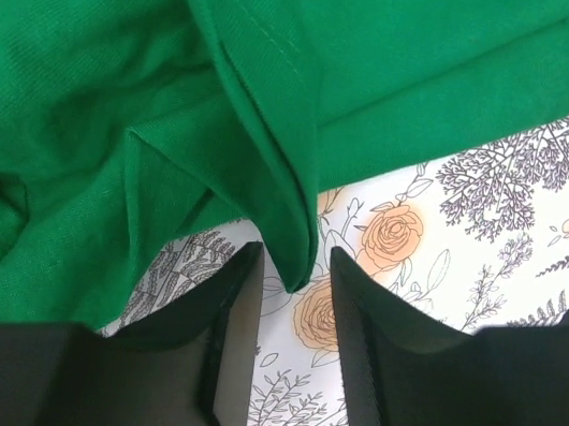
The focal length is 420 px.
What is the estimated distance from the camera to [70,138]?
106 mm

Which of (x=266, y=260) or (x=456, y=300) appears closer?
(x=266, y=260)

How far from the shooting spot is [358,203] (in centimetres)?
16.4

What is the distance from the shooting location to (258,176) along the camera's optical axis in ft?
0.411

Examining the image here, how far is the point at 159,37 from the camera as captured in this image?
0.341ft

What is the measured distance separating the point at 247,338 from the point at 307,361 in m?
0.092

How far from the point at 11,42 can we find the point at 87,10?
16 millimetres

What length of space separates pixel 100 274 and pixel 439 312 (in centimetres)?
14.7

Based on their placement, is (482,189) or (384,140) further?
(482,189)

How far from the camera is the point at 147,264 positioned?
0.125m

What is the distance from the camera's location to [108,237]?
0.117m

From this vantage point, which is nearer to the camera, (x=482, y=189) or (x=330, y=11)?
(x=330, y=11)

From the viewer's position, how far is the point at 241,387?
9.6cm

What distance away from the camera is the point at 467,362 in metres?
0.034

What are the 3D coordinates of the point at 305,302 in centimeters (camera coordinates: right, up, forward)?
(0.9, -3.7, 17.6)

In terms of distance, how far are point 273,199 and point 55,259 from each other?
61mm

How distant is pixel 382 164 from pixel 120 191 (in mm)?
87

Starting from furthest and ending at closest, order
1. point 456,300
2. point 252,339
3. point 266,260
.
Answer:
1. point 456,300
2. point 266,260
3. point 252,339

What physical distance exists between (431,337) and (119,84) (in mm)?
92

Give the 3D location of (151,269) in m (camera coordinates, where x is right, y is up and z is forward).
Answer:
(-0.049, -0.021, 0.157)

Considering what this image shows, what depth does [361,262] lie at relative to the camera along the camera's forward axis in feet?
0.573

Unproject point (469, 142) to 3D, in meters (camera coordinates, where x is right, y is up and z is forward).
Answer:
(0.069, 0.026, 0.152)

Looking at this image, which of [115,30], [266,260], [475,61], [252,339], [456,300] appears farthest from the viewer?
[456,300]
